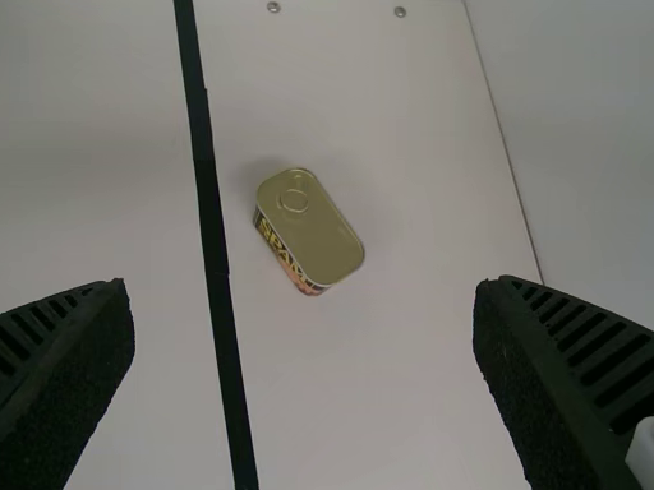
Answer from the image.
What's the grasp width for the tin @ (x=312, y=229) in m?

0.063

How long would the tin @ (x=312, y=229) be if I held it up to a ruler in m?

0.101

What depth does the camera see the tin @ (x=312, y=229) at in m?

0.401

